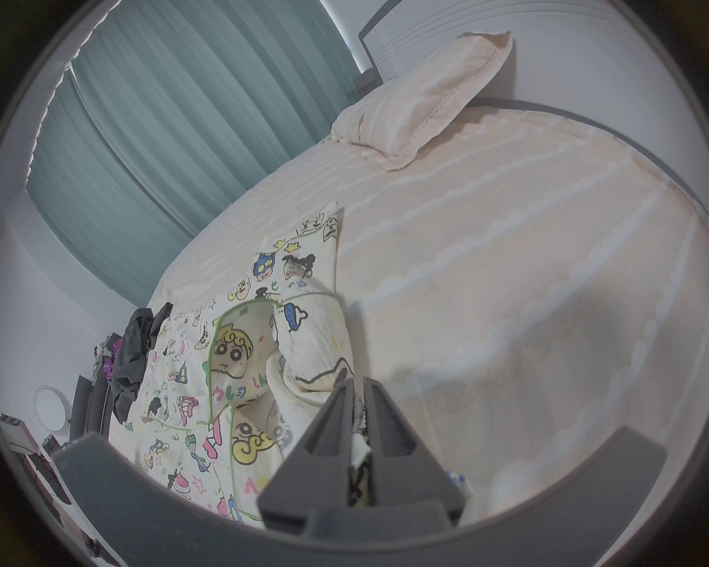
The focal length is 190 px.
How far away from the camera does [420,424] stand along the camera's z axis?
94 millimetres

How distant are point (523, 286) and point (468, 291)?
4.2 cm

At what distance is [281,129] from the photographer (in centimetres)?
101.5

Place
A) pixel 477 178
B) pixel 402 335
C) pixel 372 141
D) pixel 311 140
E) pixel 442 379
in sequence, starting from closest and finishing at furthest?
pixel 442 379 < pixel 402 335 < pixel 477 178 < pixel 372 141 < pixel 311 140

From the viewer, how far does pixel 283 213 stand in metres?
0.384

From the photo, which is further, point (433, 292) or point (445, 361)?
point (433, 292)

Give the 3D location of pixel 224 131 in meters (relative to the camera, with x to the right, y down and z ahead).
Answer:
(-0.861, -1.006, 0.897)

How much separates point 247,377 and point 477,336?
179 millimetres

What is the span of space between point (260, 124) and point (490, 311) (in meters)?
1.530

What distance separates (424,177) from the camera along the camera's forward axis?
0.791ft

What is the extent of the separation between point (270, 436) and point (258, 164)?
1.515m

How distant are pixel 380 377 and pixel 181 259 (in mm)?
1365

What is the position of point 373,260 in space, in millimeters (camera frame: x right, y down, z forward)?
(19, -23, 187)

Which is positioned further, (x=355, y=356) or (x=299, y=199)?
(x=299, y=199)

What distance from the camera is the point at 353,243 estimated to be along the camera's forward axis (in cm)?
21.5

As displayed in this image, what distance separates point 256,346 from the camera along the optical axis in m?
0.134

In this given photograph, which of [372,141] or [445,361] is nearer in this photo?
[445,361]

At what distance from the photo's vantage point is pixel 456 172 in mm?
219

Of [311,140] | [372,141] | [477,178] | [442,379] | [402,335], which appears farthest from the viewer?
[311,140]

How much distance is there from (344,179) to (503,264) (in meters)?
0.319

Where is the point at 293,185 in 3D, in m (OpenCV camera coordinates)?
(-0.176, -0.283, 0.499)

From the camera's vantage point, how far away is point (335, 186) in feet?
1.113

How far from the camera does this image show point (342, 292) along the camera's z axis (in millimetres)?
180
